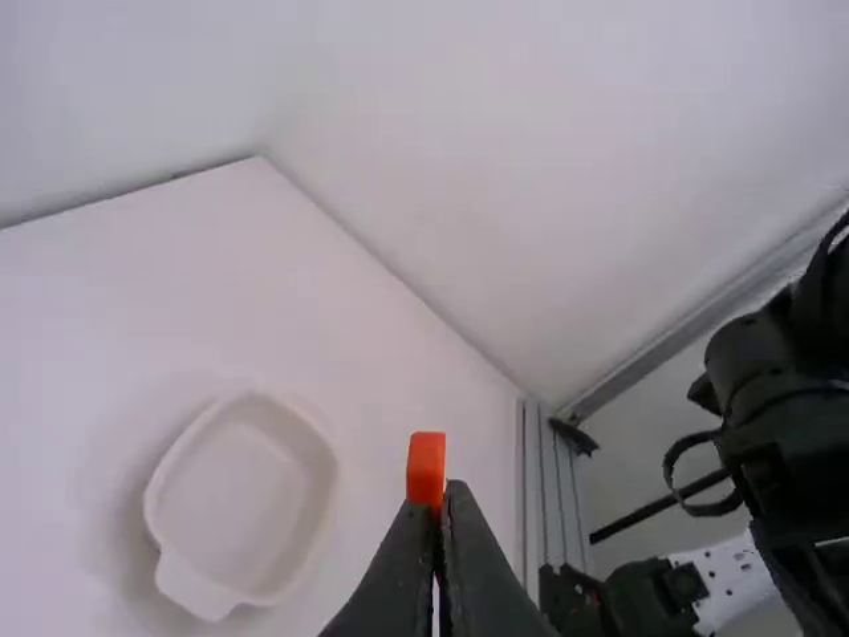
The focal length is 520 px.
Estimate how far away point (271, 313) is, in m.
0.671
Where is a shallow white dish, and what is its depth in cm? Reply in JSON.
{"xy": [240, 491], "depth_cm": 46.5}
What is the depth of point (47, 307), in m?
0.454
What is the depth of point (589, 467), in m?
1.075
